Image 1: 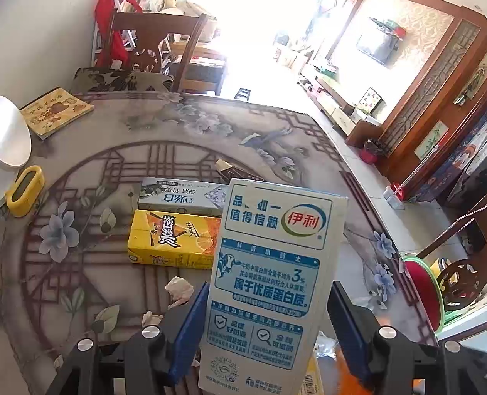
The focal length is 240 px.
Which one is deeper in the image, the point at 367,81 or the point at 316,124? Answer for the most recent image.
the point at 367,81

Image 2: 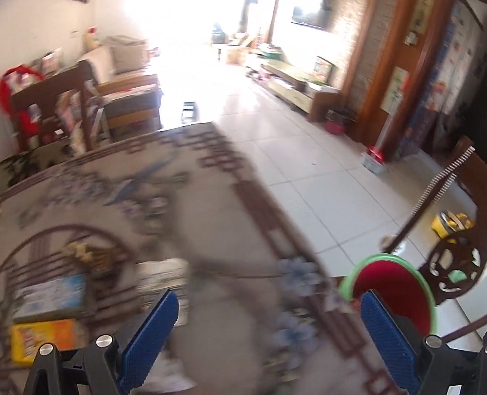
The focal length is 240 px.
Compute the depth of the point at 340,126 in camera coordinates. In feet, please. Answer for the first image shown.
approx. 9.0 feet

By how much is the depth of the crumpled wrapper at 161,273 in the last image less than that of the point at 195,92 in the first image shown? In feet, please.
5.8 feet

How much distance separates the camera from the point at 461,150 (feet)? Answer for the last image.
approx. 1.2 feet

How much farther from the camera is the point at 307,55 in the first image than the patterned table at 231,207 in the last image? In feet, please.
11.4 feet

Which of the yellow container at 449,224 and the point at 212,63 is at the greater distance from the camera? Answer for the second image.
the point at 212,63

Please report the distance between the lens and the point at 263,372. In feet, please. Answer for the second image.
approx. 0.7 feet

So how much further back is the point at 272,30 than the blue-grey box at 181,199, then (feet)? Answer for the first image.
approx. 12.5 feet

